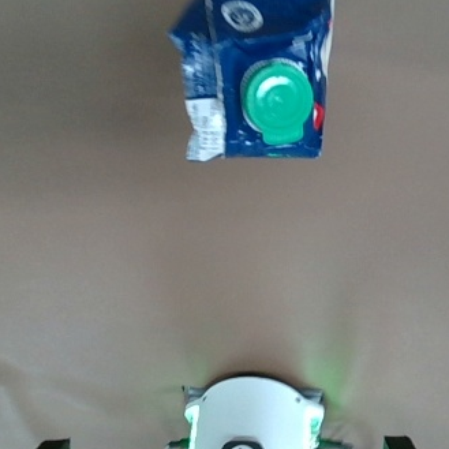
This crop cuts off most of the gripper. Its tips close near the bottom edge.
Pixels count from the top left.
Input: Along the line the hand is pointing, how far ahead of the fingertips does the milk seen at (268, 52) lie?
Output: About 0.080 meters
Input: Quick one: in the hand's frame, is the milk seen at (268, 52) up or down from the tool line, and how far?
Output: 0.138 meters up
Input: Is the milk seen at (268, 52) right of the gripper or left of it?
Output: Right
